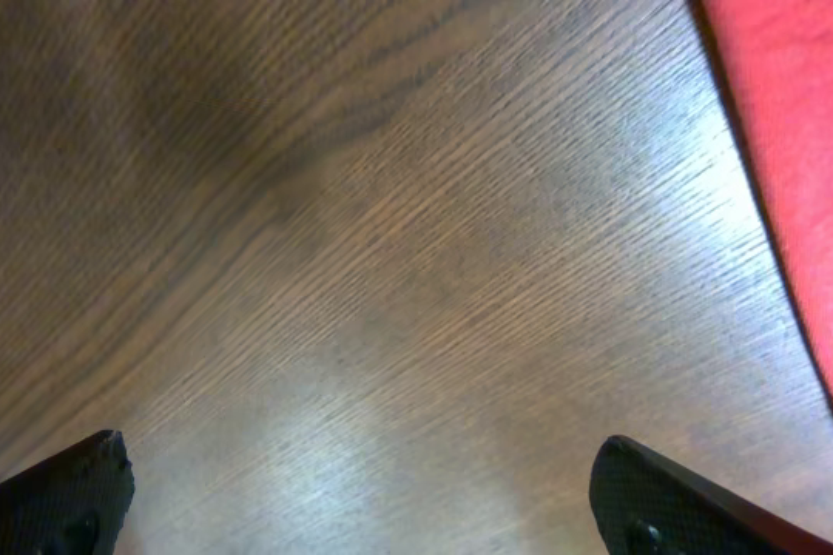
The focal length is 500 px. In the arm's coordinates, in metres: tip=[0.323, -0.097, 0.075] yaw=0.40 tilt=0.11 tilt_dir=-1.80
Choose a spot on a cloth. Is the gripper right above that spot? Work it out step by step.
Cloth: at (789, 39)
Spot straight below the gripper: (379, 254)
Gap right in the picture ≈ 0.101 m
Gap up in the picture ≈ 0.068 m
Picture right, in the arm's axes = (cos(yaw), sin(yaw)) = (cos(0.40), sin(0.40)) = (0.921, 0.389)
Picture up, in the arm's axes = (-sin(yaw), cos(yaw)) = (-0.389, 0.921)
Move = gap right × picture right + gap up × picture up = 0.101 × (0.921, 0.389) + 0.068 × (-0.389, 0.921) = (0.067, 0.102) m
Target = tip + move = (0.323, -0.097) + (0.067, 0.102) = (0.390, 0.005) m
Length of the move = √(0.067² + 0.102²) = 0.122 m
Lined up (within 0.02 m)? 0.122 ≥ 0.02, so no
